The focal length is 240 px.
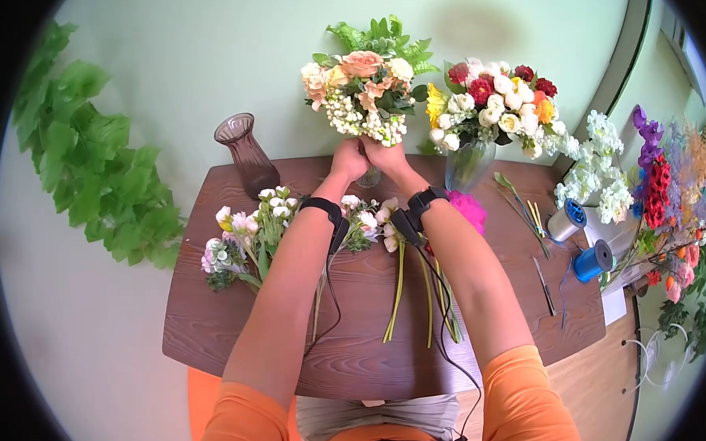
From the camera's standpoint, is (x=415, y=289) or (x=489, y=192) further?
(x=489, y=192)

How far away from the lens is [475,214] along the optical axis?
1.514 feet

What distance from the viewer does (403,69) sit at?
0.308 metres

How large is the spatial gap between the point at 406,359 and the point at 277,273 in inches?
11.85

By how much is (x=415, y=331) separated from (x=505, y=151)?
1.918ft

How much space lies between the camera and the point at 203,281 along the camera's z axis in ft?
1.612

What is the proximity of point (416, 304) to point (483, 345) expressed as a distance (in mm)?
222

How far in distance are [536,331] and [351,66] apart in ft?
2.127

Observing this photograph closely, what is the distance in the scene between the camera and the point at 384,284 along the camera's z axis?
1.536ft

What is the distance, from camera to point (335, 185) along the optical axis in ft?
1.323

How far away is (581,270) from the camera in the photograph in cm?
41.8

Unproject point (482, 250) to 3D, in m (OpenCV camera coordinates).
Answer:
(0.161, 0.038, 0.269)

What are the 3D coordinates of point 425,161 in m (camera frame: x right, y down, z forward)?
(0.211, -0.174, 0.669)

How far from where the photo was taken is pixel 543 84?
0.839 ft

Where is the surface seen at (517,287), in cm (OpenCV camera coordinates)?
(37.7, 15.7, 44.5)

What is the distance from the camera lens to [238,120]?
0.466 meters

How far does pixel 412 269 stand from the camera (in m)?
0.478

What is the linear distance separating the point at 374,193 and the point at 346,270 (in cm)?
19.8

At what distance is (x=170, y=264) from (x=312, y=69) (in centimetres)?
64.5

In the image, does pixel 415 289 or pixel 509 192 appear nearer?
pixel 415 289
